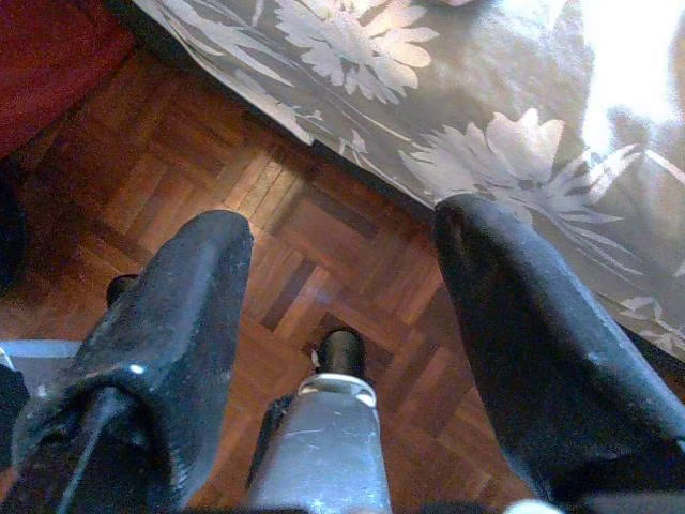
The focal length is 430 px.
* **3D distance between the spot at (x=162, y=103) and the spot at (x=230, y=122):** 0.112 m
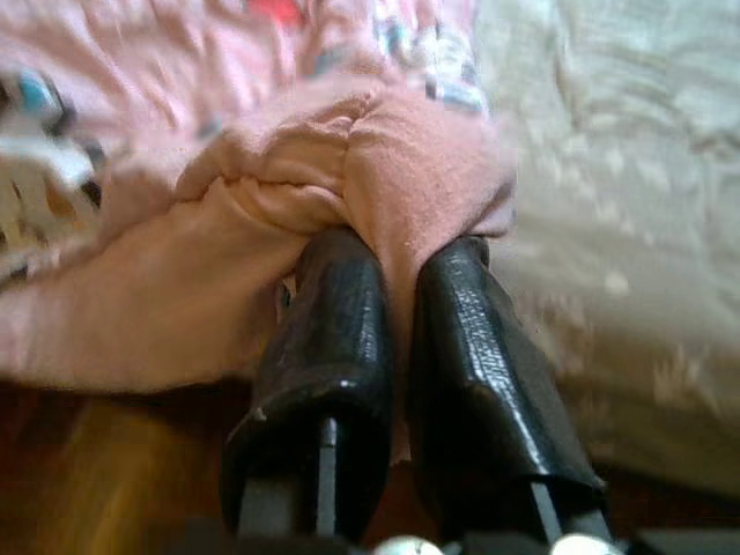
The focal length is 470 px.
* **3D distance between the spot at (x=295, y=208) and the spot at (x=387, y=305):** 0.036 m
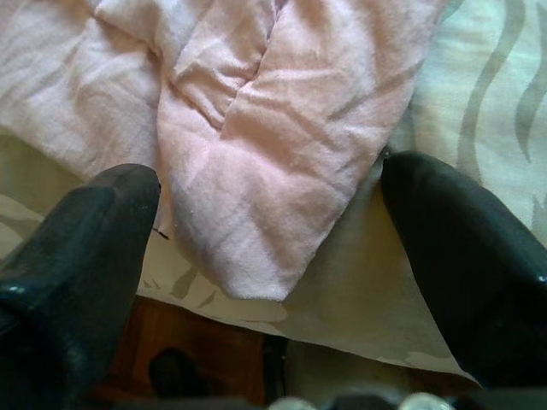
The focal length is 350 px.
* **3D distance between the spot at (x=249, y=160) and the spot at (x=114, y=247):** 0.040 m
